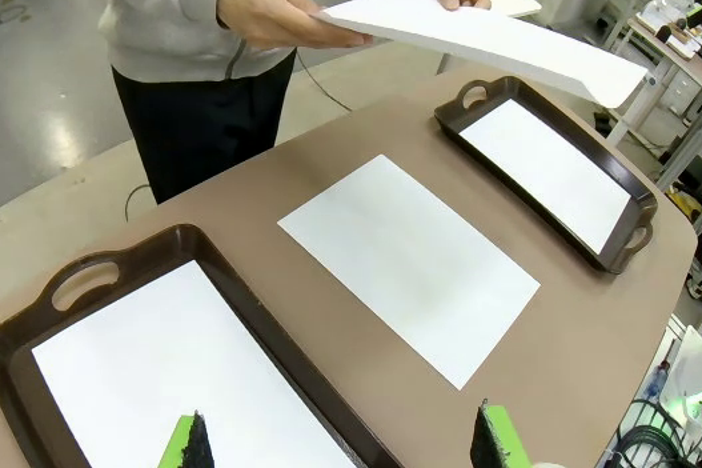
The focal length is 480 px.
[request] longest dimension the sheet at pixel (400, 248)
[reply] about 0.294 metres
